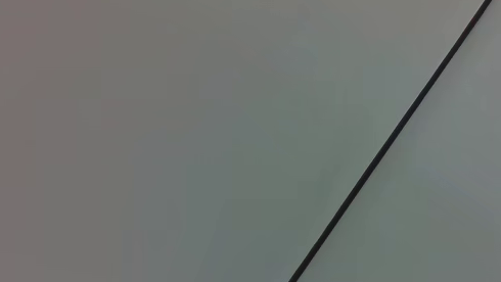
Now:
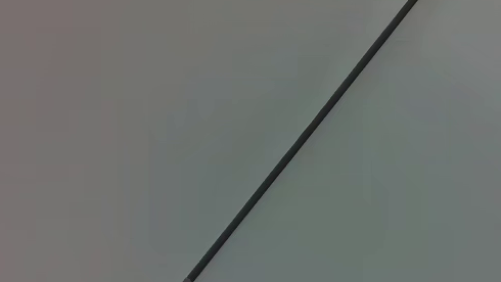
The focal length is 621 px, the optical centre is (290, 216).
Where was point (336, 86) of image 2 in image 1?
[339, 205]
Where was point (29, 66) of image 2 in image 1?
[75, 208]
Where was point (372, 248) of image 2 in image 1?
out of view
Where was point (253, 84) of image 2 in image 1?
[267, 209]
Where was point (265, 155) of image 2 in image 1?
[280, 270]
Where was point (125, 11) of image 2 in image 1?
[156, 156]
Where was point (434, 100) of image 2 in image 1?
[425, 212]
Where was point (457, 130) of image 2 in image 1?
[447, 237]
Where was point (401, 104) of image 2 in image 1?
[396, 217]
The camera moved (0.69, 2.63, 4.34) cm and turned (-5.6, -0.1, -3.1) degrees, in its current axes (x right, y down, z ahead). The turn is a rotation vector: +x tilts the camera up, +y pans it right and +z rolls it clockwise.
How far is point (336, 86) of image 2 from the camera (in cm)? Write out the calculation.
Match in image 1: (339, 205)
Lens distortion: small
Without the rotation = (339, 205) rotated by (5.6, 0.1, 3.1) degrees = (343, 147)
Shift in y = 147 - 86 = 61 px
Pixels from centre = 147 - 216 = -69 px
Depth = (focal length * move down - pixels from centre * move ahead) / shift = (621 * 2.63 - (-69) * 4.34) / 61 = (1633.23 - (-299.46)) / 61 = 1932.69 / 61 = 31.7 cm
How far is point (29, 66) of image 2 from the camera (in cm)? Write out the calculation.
Match in image 1: (75, 208)
Lens distortion: small
Without the rotation = (75, 208) rotated by (5.6, 0.1, 3.1) degrees = (77, 135)
Shift in y = 135 - 66 = 69 px
Pixels from centre = 135 - 216 = -81 px
Depth = (focal length * move down - pixels from centre * move ahead) / shift = (621 * 2.63 - (-81) * 4.34) / 69 = (1633.23 - (-351.54)) / 69 = 1984.77 / 69 = 28.8 cm
